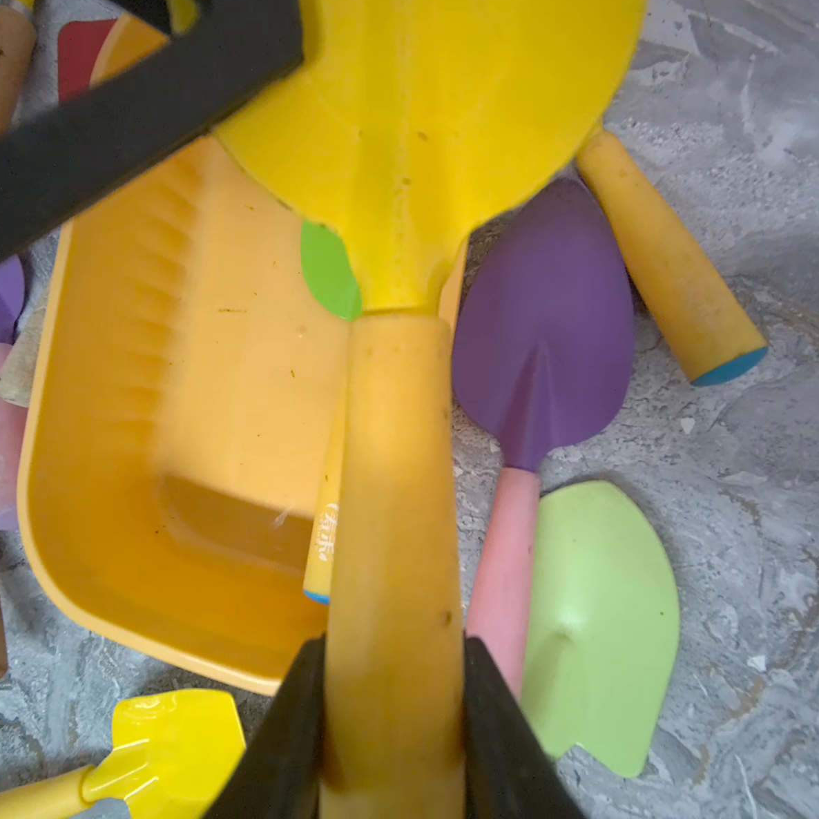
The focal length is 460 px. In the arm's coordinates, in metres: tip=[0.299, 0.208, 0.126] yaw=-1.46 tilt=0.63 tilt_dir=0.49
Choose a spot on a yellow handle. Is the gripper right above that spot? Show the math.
Yellow handle: at (392, 762)
Where the gripper would land: (399, 663)
Error right in the picture ≈ 0.006 m
Error up in the picture ≈ -0.002 m
Picture right, in the arm's axes = (cos(yaw), sin(yaw)) = (cos(-1.46), sin(-1.46)) = (0.111, -0.994)
Picture up, in the arm's axes = (-sin(yaw), cos(yaw)) = (0.994, 0.111)
Move = error right * picture right + error up * picture up = 0.006 * (0.111, -0.994) + (-0.002) * (0.994, 0.111) = (-0.001, -0.006) m
Goal = tip + move = (0.299, 0.208) + (-0.001, -0.006) = (0.298, 0.202) m
Length of the move = sqrt((-0.001)^2 + (-0.006)^2) = 0.006 m
Lined up (within 0.02 m)? 0.006 < 0.02, so yes
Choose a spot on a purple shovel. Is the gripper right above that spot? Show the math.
Purple shovel: at (544, 328)
Where the gripper would land: (399, 663)
Error right in the picture ≈ 0.035 m
Error up in the picture ≈ 0.091 m
Picture right, in the arm's axes = (cos(yaw), sin(yaw)) = (cos(-1.46), sin(-1.46)) = (0.111, -0.994)
Picture up, in the arm's axes = (-sin(yaw), cos(yaw)) = (0.994, 0.111)
Move = error right * picture right + error up * picture up = 0.035 * (0.111, -0.994) + 0.091 * (0.994, 0.111) = (0.094, -0.025) m
Goal = tip + move = (0.299, 0.208) + (0.094, -0.025) = (0.393, 0.183) m
Length of the move = sqrt(0.094^2 + (-0.025)^2) = 0.097 m
Lined up (within 0.02 m)? 0.097 >= 0.02, so no
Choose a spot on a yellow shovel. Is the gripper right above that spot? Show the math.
Yellow shovel: at (447, 95)
Where the gripper would land: (399, 663)
Error right in the picture ≈ 0.013 m
Error up in the picture ≈ 0.101 m
Picture right, in the arm's axes = (cos(yaw), sin(yaw)) = (cos(-1.46), sin(-1.46)) = (0.111, -0.994)
Picture up, in the arm's axes = (-sin(yaw), cos(yaw)) = (0.994, 0.111)
Move = error right * picture right + error up * picture up = 0.013 * (0.111, -0.994) + 0.101 * (0.994, 0.111) = (0.102, -0.002) m
Goal = tip + move = (0.299, 0.208) + (0.102, -0.002) = (0.401, 0.206) m
Length of the move = sqrt(0.102^2 + (-0.002)^2) = 0.102 m
Lined up (within 0.02 m)? 0.102 >= 0.02, so no
